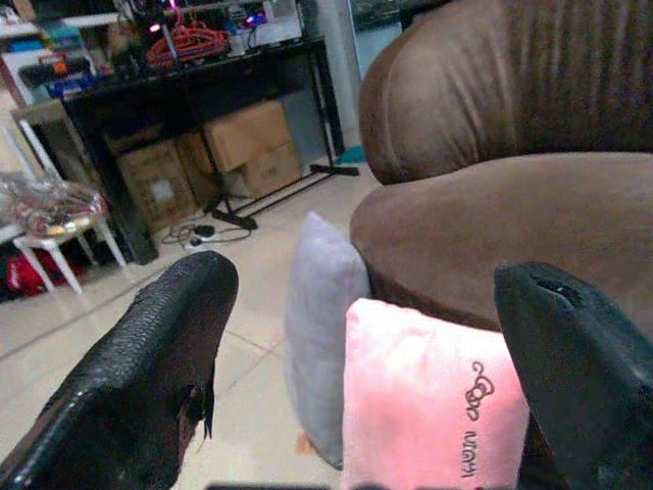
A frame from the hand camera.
What is the depth value of the spot at [109, 344]? Answer in a sentence.
Answer:
I'd estimate 6.2 centimetres.
What's the distance from my viewpoint to the spot at [522, 160]? Answer in a sentence.
Answer:
The spot at [522, 160] sits about 79.5 centimetres away.
What's the camera's distance to the spot at [566, 294]? Answer in a sentence.
Answer:
It's roughly 7.8 centimetres from the lens.
Please compare the spot at [452, 470] and the spot at [346, 239] and say which is nearer to the camera. Answer in a sentence.
Answer:
The spot at [452, 470] is closer.
the depth at the spot at [377, 369]? Tell me briefly.
Answer:
53.0 centimetres.
Please report the distance between the lens and the spot at [476, 91]. Answer in a sentence.
Answer:
I'd estimate 83.6 centimetres.
The spot at [522, 160] and the spot at [452, 470]: distance? Tell me briefly.
Answer:
Roughly 57.9 centimetres in a straight line.
